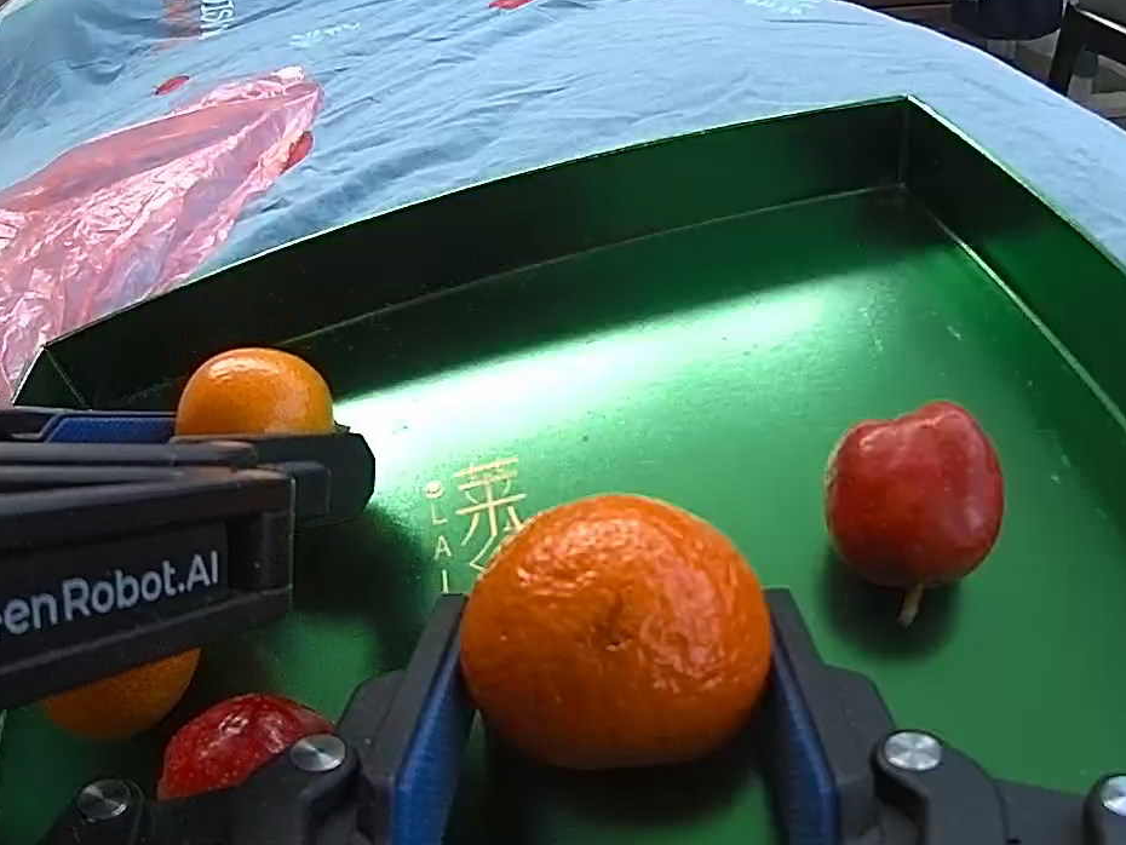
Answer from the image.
the tangerine located at column 618, row 630 span across ... 4 centimeters
the tangerine located at column 618, row 630 depth (from camera) ... 9 centimeters
